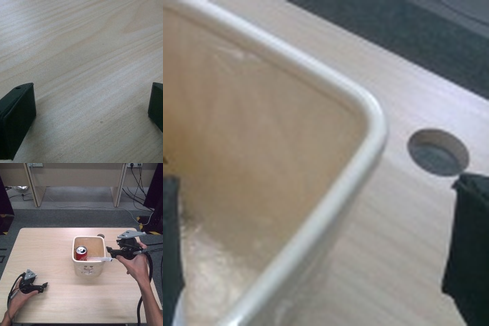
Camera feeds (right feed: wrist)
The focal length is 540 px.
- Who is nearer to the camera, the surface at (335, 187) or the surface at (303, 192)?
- the surface at (335, 187)
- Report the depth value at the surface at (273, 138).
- 29.8 centimetres
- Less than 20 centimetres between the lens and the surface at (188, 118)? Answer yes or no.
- no
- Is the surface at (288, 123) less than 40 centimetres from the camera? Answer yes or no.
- yes
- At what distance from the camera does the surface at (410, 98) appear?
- 47.6 centimetres
